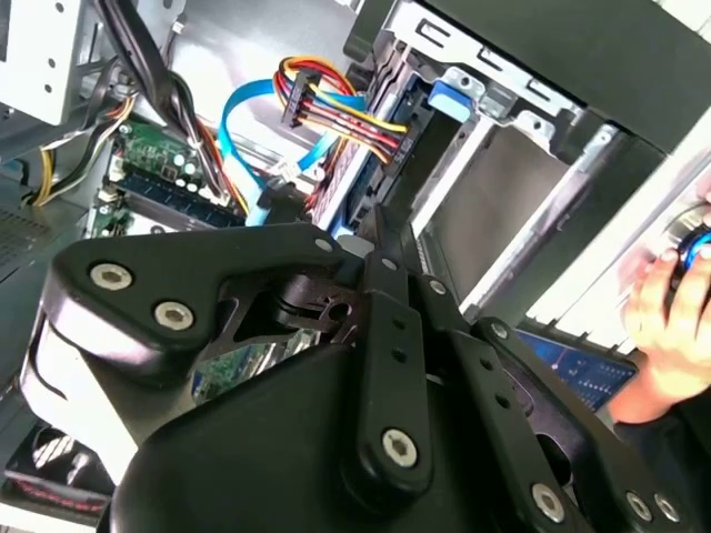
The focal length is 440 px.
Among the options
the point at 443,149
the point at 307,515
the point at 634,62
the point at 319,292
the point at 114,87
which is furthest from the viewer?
the point at 114,87

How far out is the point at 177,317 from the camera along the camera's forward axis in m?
0.073

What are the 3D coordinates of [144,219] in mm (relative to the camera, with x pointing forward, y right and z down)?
(356, -170, -36)

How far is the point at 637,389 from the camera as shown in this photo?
0.491 meters

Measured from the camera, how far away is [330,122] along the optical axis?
182 millimetres

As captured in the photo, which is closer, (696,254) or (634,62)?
(634,62)

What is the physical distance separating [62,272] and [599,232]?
191mm

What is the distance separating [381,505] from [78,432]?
0.176 feet

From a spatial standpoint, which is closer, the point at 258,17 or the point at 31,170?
the point at 258,17

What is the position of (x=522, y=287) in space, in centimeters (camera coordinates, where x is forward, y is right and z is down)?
(20.1, 7.7, 1.1)

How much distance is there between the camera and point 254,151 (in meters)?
0.344

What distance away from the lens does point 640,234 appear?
15.13 inches

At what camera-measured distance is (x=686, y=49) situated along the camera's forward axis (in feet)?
0.496

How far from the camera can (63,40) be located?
159 millimetres

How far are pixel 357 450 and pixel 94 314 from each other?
0.145ft

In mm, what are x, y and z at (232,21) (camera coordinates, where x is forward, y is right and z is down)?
(299, -83, -166)

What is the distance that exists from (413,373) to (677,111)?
0.154m

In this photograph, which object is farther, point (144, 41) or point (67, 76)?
point (144, 41)

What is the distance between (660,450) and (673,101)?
569mm

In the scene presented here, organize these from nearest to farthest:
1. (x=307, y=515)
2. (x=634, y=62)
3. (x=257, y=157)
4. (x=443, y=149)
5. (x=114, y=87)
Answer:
(x=307, y=515) < (x=634, y=62) < (x=443, y=149) < (x=114, y=87) < (x=257, y=157)

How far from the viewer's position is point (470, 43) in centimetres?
15.3

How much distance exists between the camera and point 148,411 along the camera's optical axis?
0.226 ft

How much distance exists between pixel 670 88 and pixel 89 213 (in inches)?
15.60
